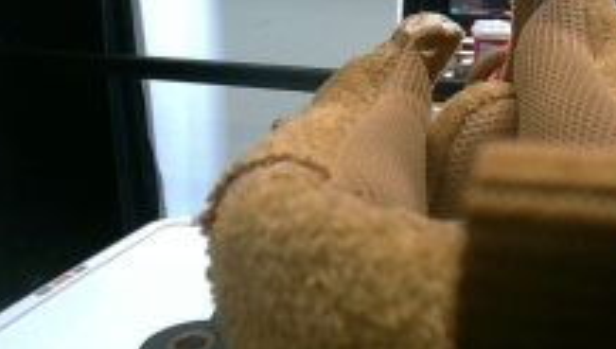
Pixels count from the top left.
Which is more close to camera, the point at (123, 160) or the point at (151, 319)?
I'd say the point at (151, 319).
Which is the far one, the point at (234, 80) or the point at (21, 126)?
The farther one is the point at (21, 126).
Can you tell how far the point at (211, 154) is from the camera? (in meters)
1.88 meters.
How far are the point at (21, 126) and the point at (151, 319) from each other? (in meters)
roughly 1.27 meters
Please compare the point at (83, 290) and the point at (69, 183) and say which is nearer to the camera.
It looks like the point at (83, 290) is nearer.
